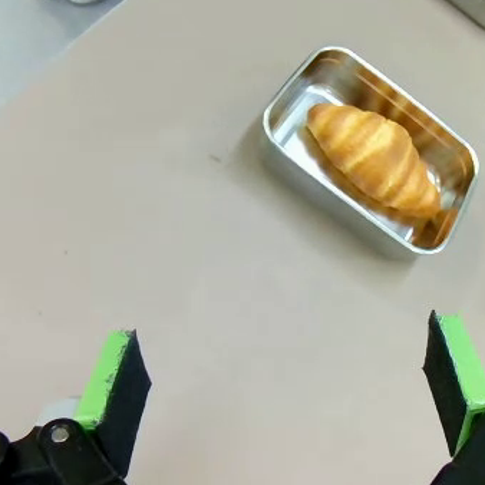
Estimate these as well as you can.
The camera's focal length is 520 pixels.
In the real world, the longest dimension of the golden croissant-like bread at (370, 149) is about 140mm.
The span of the container at (333, 75) along its longest direction is 191mm.
As far as I can tell, the container at (333, 75) is 467mm from the camera.
The picture puts the golden croissant-like bread at (370, 149) at a depth of 439mm.
